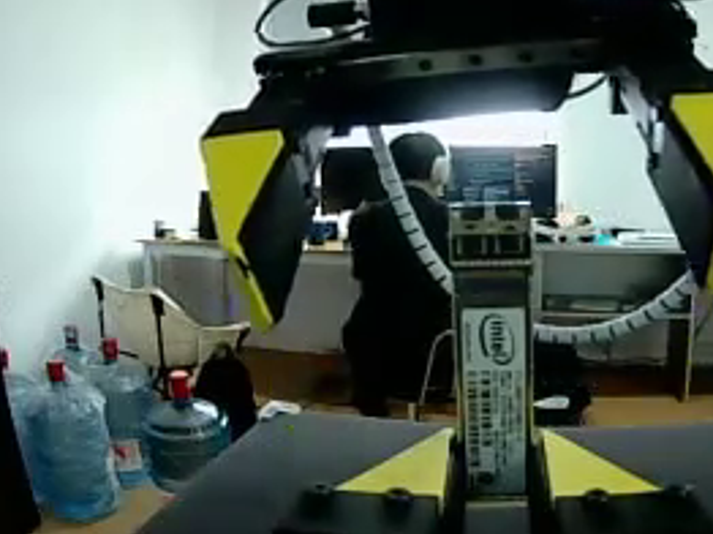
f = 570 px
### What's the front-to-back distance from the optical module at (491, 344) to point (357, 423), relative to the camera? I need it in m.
~0.496 m

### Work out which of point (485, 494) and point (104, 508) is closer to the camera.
point (485, 494)

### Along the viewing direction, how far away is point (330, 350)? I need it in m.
~3.227 m

